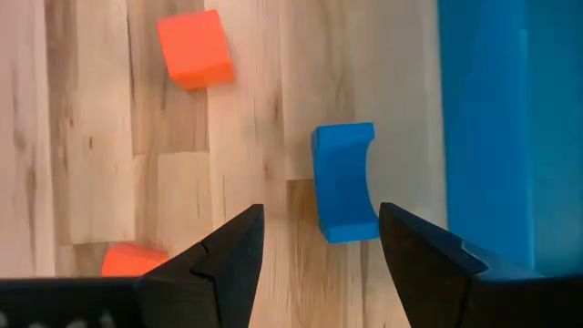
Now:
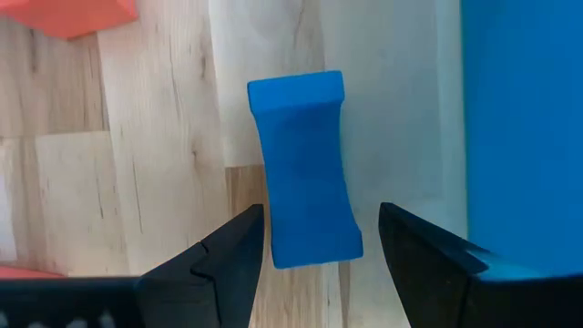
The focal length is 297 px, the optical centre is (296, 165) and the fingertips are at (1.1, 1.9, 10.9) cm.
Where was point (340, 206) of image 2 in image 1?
[366, 204]
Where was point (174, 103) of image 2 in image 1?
[254, 135]
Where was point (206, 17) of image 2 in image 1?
[280, 80]
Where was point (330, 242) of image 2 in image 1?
[356, 227]
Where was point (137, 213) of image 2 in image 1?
[223, 210]
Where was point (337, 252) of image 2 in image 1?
[361, 234]
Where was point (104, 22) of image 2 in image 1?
[213, 81]
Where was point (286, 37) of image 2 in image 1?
[331, 94]
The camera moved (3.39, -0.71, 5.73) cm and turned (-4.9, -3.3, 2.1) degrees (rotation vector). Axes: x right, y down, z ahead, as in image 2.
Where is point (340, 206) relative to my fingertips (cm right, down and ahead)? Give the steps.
Match in image 1: (366, 204)
Lens distortion: small
Corrected for the turn = (366, 204) rotated by (4.9, 3.3, -2.1) degrees = (385, 176)
Disparity in x = 385 − 340 = 45 px
Pixels from centre = 385 − 296 = 89 px
Depth = (focal length × move right − pixels from centre × move ahead) / disparity = (297 × 3.39 − 89 × 5.73) / 45 = (1006.83 − 509.97) / 45 = 496.86 / 45 = 11.0 cm
Right of the camera = (x − centre x) × depth / focal length = (340 − 296) × 11.0 / 297 = 1.6 cm
Down from the camera = (y − centre y) × depth / focal length = (206 − 165) × 11.0 / 297 = 1.5 cm
From the fingertips = (right, down, depth) − fingertips = (1.6, 1.5, 11.0) − (1.1, 1.9, 10.9) = (0.5, -0.4, 0.1) cm
Between the fingers? yes
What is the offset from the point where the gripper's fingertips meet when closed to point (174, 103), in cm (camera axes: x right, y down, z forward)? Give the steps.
Match in image 1: (254, 135)
Lens distortion: small
Corrected for the turn = (254, 135) rotated by (4.9, 3.3, -2.1) degrees = (269, 111)
Disparity in x = 269 − 174 = 95 px
Pixels from centre = 269 − 296 = -27 px
Depth = (focal length × move right − pixels from centre × move ahead) / disparity = (297 × 3.39 − (-27) × 5.73) / 95 = (1006.83 − (-154.71)) / 95 = 1161.54 / 95 = 12.2 cm
Right of the camera = (x − centre x) × depth / focal length = (174 − 296) × 12.2 / 297 = -5.0 cm
Down from the camera = (y − centre y) × depth / focal length = (103 − 165) × 12.2 / 297 = -2.5 cm
From the fingertips = (right, down, depth) − fingertips = (-5.0, -2.5, 12.2) − (1.1, 1.9, 10.9) = (-6.1, -4.4, 1.3) cm
Between the fingers? no
